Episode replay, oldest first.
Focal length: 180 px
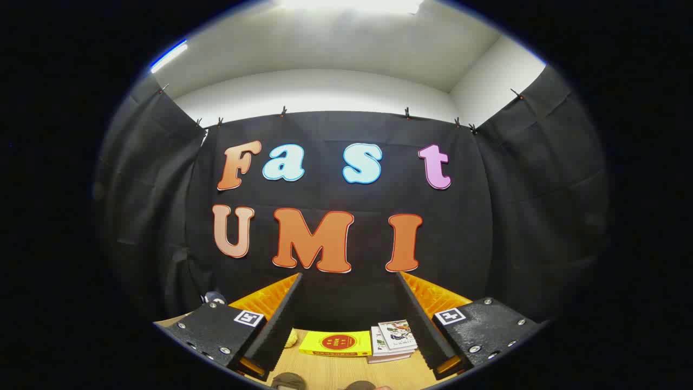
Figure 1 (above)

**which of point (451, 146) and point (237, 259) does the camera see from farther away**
point (451, 146)

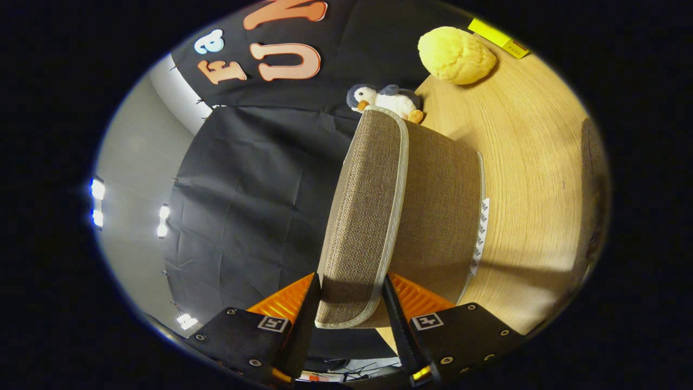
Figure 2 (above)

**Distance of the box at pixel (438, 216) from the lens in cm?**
16.5

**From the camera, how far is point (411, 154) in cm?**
16.6

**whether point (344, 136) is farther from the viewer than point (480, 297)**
yes

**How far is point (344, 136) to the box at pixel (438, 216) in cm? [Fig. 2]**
89.5

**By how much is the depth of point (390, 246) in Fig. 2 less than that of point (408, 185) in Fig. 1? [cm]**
71.1

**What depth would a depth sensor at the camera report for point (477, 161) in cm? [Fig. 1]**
90.9

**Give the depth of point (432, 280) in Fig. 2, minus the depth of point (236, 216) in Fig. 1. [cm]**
-64.9

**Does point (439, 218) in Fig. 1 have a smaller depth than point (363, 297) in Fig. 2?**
no

